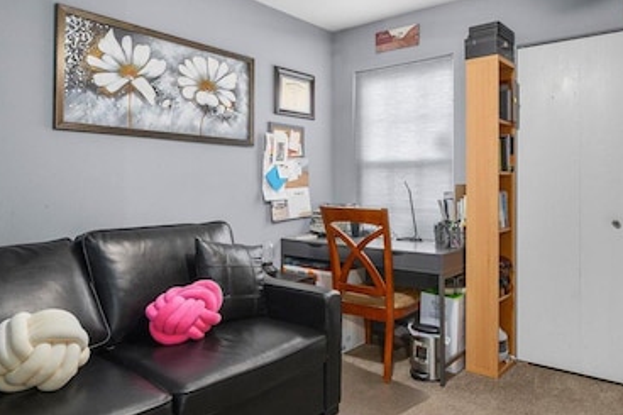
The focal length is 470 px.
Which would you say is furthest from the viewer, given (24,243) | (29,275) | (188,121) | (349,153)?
(349,153)

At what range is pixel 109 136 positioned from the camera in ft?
8.89

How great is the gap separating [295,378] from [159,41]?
204cm

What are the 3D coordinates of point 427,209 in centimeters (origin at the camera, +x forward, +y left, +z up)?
(353, -90, -1)

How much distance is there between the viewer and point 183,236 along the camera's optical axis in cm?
258

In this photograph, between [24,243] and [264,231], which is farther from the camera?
[264,231]

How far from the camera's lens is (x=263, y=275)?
104 inches

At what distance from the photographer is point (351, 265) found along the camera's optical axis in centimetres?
299

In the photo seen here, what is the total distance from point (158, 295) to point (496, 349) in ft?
6.43

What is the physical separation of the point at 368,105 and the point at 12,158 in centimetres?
244

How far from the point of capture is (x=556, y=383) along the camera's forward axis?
2715 mm

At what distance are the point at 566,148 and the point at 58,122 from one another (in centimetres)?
288

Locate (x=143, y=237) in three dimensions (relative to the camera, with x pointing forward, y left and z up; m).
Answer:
(2.44, 0.81, -0.14)

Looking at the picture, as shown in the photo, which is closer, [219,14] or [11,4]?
[11,4]

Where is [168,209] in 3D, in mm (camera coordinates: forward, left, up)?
(2985, 845, -1)

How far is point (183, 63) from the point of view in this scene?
2.97 meters

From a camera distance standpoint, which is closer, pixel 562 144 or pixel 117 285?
pixel 117 285

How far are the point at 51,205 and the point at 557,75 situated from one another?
2.99 meters

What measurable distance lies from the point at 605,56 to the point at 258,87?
2305 mm

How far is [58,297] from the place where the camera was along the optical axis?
2078mm

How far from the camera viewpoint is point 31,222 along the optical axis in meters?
2.46

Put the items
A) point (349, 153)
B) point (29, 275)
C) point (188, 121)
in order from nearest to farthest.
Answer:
point (29, 275) → point (188, 121) → point (349, 153)

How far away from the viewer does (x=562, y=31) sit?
2.77m
